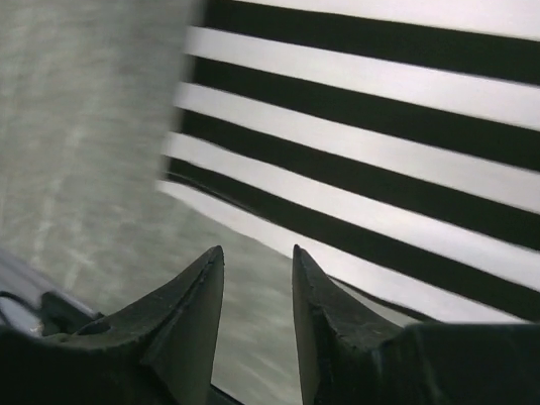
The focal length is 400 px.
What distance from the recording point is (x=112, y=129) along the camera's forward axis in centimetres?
33.5

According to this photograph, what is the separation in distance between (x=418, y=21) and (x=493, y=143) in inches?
2.89

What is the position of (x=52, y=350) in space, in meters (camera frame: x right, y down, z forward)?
(-0.023, 0.016, 0.042)

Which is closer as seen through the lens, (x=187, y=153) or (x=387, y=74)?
(x=387, y=74)

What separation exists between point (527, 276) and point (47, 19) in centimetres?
40.8

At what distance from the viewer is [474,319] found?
0.221m

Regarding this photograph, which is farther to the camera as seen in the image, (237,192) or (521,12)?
(237,192)

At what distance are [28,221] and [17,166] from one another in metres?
0.062

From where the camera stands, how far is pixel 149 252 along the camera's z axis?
34.7 centimetres

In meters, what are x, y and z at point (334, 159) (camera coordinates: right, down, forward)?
(0.039, -0.026, 0.243)

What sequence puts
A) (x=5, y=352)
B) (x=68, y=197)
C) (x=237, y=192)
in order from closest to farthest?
(x=5, y=352) < (x=237, y=192) < (x=68, y=197)

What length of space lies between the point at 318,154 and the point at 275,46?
71 mm

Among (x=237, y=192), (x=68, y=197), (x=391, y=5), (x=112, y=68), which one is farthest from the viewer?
(x=68, y=197)

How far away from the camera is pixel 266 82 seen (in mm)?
255

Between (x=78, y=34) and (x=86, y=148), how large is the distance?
96 millimetres

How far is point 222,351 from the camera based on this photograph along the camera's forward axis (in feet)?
1.081

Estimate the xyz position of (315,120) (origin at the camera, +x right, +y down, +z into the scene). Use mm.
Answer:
(28, -50, 244)

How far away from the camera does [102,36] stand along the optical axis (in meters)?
0.318

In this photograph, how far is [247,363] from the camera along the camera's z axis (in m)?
0.318

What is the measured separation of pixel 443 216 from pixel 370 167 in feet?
0.160

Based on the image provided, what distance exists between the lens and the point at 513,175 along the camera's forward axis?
19.8cm

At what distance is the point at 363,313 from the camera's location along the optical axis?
0.282 feet

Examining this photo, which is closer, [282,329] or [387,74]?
[387,74]
